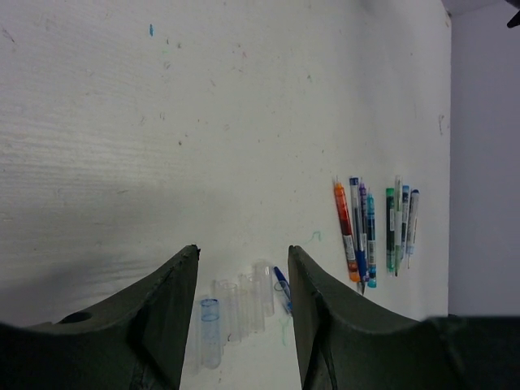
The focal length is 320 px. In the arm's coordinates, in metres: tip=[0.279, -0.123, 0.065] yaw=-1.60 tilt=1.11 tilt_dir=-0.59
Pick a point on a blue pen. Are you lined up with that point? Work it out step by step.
Blue pen: at (370, 214)
Spot straight below the gripper: (177, 239)
Gap right in the image ~ 0.265 m
Gap up in the image ~ 0.009 m
Image right, in the arm's axes = (cos(yaw), sin(yaw)) = (cos(-1.60), sin(-1.60)) = (-0.029, -1.000)
Image up, in the arm's axes = (-sin(yaw), cos(yaw)) = (1.000, -0.029)
Move = gap right * image right + gap up * image up = 0.265 * (-0.029, -1.000) + 0.009 * (1.000, -0.029) = (0.001, -0.265) m
New position = tip + move = (0.279, -0.123) + (0.001, -0.265) = (0.280, -0.388) m
Length of the move = sqrt(0.001**2 + (-0.265)**2) = 0.265 m
Lined up (within 0.02 m)? 0.265 >= 0.02, so no
